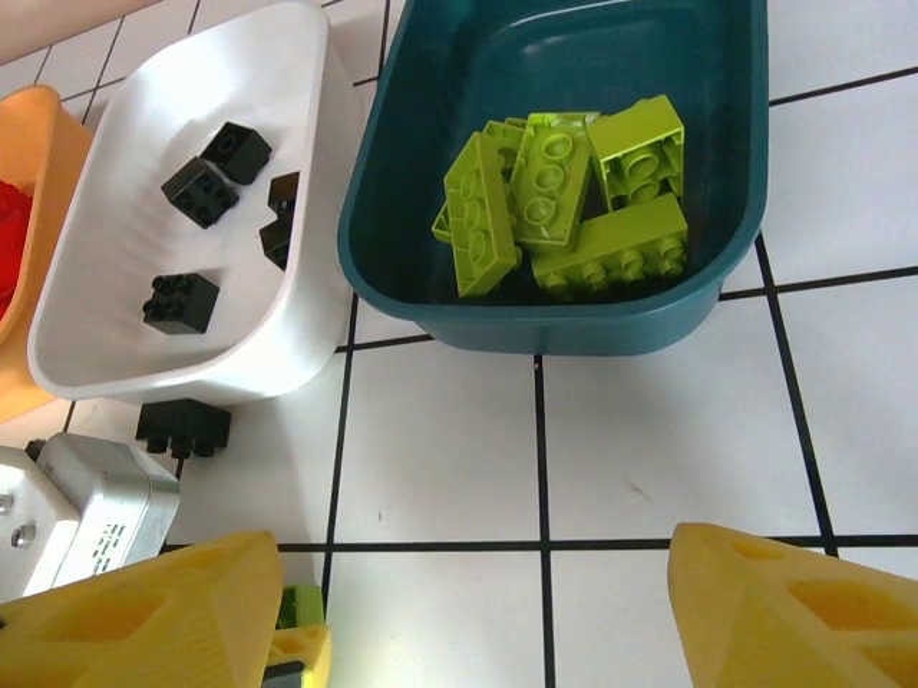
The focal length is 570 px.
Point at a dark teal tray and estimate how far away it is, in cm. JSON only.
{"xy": [474, 63], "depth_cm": 33.7}
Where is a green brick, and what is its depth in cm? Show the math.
Pixel: (636, 242)
Edges: (537, 279), (686, 230)
Size in the image = √((686 − 537)² + (279 − 230)²) = 157 px
Real size ≈ 6.2 cm
Distance from the camera = focal length × real size ÷ size in the image = 570 × 6.2 ÷ 157 = 22.5 cm
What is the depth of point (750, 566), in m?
0.073
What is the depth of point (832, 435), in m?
0.207
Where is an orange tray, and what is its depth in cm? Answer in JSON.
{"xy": [43, 175], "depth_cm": 34.9}
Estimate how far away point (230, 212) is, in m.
0.371
